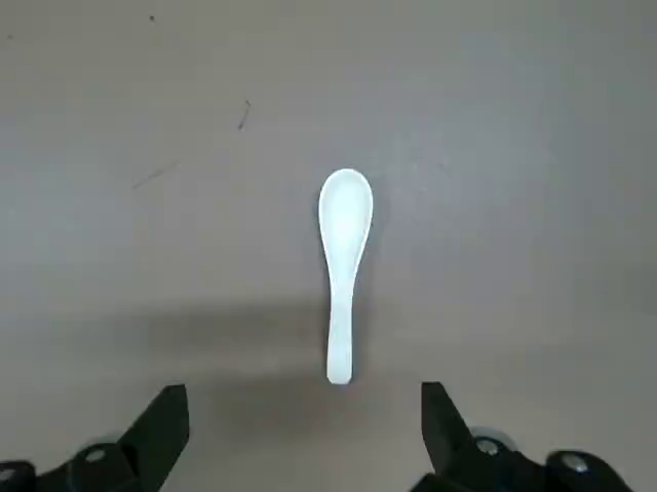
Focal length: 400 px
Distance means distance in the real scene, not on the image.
The distance from the point at 151,352 to the point at 305,45 is 24 cm.
The distance from the point at 569,34 to the point at 233,294 is 30 cm.
The distance from the point at 473,49 to the point at 563,83 is 7 cm.
The z-distance from the camera to the point at 569,34 is 28 cm.
In camera coordinates, the point at 151,352 has a depth of 28 cm.
The image puts the point at 563,83 at a depth of 28 cm.
